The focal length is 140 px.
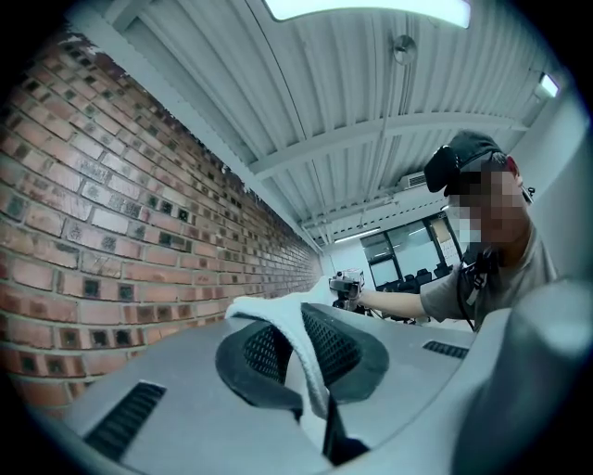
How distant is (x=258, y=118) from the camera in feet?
3.188

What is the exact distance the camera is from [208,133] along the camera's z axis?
70.4 cm

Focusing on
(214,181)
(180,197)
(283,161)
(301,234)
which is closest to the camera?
(180,197)

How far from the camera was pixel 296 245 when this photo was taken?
2.111 meters

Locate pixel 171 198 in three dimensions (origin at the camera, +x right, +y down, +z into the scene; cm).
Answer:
(-47.5, -14.5, 43.1)

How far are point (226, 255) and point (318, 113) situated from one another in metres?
1.380

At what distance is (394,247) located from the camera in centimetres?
388.9

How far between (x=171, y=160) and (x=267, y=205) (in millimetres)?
998

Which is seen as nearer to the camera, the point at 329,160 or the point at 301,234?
the point at 329,160

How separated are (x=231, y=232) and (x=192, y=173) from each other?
36.5 centimetres

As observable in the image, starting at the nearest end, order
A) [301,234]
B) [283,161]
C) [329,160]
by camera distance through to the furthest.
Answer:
1. [283,161]
2. [329,160]
3. [301,234]

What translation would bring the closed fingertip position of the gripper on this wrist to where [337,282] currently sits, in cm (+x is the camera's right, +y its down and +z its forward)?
(11.6, 8.0, 27.6)

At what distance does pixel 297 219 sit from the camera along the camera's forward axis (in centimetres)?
284.7

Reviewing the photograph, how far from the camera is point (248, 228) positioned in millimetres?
943

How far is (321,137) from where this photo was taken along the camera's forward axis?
120.9 centimetres

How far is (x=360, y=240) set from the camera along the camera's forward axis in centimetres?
394.2

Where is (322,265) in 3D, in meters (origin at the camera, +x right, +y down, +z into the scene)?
(0.795, 0.832, 3.883)

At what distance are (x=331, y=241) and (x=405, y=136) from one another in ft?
9.362

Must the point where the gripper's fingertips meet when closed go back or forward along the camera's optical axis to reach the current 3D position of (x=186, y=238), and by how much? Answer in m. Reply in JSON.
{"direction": "forward", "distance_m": 0.357}

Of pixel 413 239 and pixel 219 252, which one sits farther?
pixel 413 239

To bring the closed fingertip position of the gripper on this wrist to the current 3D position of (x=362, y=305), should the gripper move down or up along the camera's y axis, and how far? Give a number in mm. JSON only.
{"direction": "down", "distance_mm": 196}

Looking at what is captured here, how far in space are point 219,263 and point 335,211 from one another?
8.112ft

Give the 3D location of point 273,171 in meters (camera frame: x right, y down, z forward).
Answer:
(-0.214, -0.665, 1.343)

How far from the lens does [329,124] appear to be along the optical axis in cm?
112.7

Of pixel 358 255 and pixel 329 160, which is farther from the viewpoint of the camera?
pixel 358 255

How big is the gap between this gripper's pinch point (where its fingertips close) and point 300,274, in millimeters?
1786

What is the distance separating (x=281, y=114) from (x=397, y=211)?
13.560 ft
